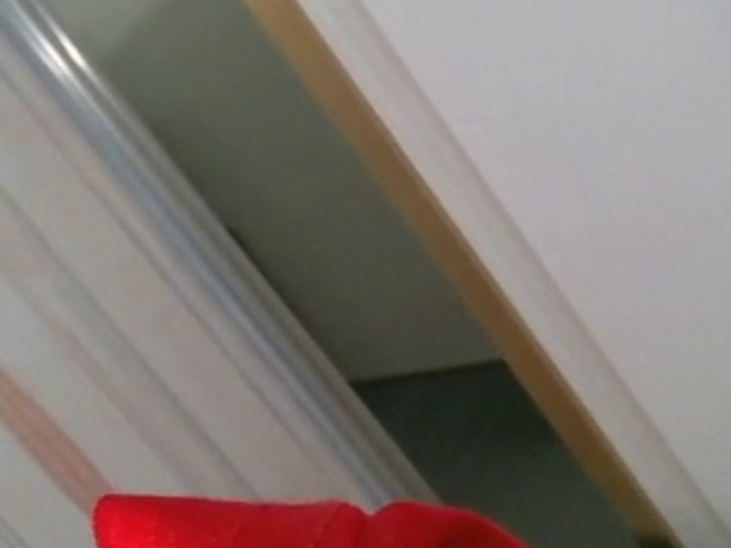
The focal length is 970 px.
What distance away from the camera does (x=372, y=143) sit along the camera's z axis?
86.6cm

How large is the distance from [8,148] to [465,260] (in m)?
0.44

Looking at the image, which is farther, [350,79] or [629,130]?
[350,79]

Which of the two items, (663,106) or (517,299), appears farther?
(517,299)

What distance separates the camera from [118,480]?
3.027 feet

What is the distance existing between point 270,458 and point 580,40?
1.811ft

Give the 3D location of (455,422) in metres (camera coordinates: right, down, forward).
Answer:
(0.325, 0.526, 3.439)

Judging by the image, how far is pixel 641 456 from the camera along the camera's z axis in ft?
3.03

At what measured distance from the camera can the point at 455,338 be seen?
3.63 m

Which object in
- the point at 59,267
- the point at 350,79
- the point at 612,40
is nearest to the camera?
the point at 612,40

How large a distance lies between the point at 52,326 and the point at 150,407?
4.82 inches

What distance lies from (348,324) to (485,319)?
3059 millimetres

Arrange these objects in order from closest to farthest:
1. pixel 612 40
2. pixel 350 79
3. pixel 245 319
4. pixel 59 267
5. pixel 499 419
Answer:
pixel 612 40 < pixel 350 79 < pixel 59 267 < pixel 245 319 < pixel 499 419

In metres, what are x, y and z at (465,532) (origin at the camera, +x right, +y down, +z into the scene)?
(0.009, 0.024, 0.088)

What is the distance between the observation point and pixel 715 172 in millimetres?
673

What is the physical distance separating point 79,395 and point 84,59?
32.7 cm

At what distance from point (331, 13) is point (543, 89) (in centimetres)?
19.4

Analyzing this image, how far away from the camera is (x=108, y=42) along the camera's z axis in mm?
3768

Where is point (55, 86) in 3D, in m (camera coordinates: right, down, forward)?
(-0.304, -0.184, 0.948)

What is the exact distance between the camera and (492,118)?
0.77m

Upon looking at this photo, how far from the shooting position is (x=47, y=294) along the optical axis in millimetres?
915

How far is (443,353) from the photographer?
3.73 metres

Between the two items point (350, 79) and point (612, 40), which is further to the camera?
point (350, 79)
